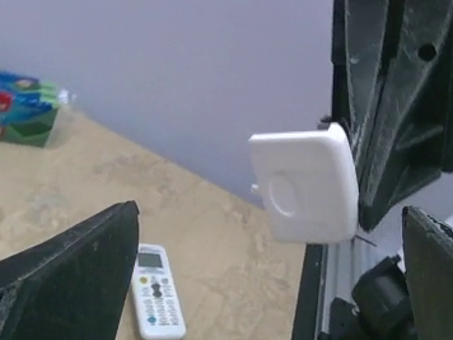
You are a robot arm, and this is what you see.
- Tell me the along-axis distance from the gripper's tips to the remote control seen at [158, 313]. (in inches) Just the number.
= 5.0
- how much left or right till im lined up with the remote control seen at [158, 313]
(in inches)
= left 5.3
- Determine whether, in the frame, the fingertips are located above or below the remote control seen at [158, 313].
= above
